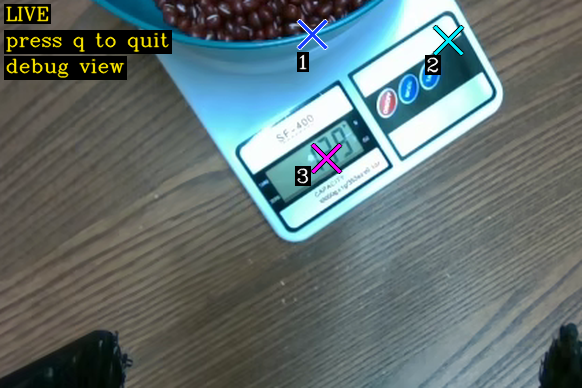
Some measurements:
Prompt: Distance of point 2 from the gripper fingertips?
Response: 0.205 m

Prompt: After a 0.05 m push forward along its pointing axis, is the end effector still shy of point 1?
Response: yes

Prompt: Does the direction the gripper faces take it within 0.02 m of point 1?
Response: no

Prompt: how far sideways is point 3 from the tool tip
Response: left by 0.007 m

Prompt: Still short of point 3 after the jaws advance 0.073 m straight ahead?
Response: yes

